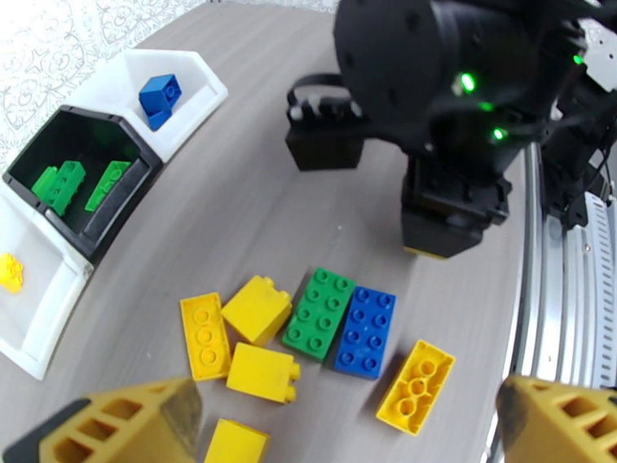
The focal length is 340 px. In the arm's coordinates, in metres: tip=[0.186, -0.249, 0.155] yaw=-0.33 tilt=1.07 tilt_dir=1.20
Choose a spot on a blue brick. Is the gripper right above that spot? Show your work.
Blue brick: pixel (363, 341)
Spot straight below the gripper: (329, 424)
Error right in the image ≈ 0.023 m
Error up in the image ≈ 0.057 m
Image right, in the arm's axes = (cos(yaw), sin(yaw)) = (cos(-0.33), sin(-0.33)) = (0.946, -0.324)
Image up, in the arm's axes = (-sin(yaw), cos(yaw)) = (0.324, 0.946)
Move = error right * image right + error up * image up = 0.023 * (0.946, -0.324) + 0.057 * (0.324, 0.946) = (0.040, 0.046) m
Target = tip + move = (0.186, -0.249) + (0.040, 0.046) = (0.226, -0.203) m
Length of the move = sqrt(0.040^2 + 0.046^2) = 0.061 m
Lined up (within 0.02 m)? 0.061 >= 0.02, so no
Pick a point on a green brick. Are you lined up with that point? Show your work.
Green brick: pixel (320, 310)
Spot straight below the gripper: (329, 424)
Error right in the image ≈ -0.007 m
Error up in the image ≈ 0.080 m
Image right, in the arm's axes = (cos(yaw), sin(yaw)) = (cos(-0.33), sin(-0.33)) = (0.946, -0.324)
Image up, in the arm's axes = (-sin(yaw), cos(yaw)) = (0.324, 0.946)
Move = error right * image right + error up * image up = -0.007 * (0.946, -0.324) + 0.080 * (0.324, 0.946) = (0.019, 0.078) m
Target = tip + move = (0.186, -0.249) + (0.019, 0.078) = (0.205, -0.171) m
Length of the move = sqrt(0.019^2 + 0.078^2) = 0.080 m
Lined up (within 0.02 m)? 0.080 >= 0.02, so no
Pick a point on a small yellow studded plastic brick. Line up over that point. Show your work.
Small yellow studded plastic brick: pixel (236, 451)
Spot straight below the gripper: (329, 424)
Error right in the image ≈ -0.058 m
Error up in the image ≈ -0.024 m
Image right, in the arm's axes = (cos(yaw), sin(yaw)) = (cos(-0.33), sin(-0.33)) = (0.946, -0.324)
Image up, in the arm's axes = (-sin(yaw), cos(yaw)) = (0.324, 0.946)
Move = error right * image right + error up * image up = -0.058 * (0.946, -0.324) + (-0.024) * (0.324, 0.946) = (-0.063, -0.004) m
Target = tip + move = (0.186, -0.249) + (-0.063, -0.004) = (0.123, -0.253) m
Length of the move = sqrt((-0.063)^2 + (-0.004)^2) = 0.063 m
Already lined up (within 0.02 m)? 0.063 >= 0.02, so no
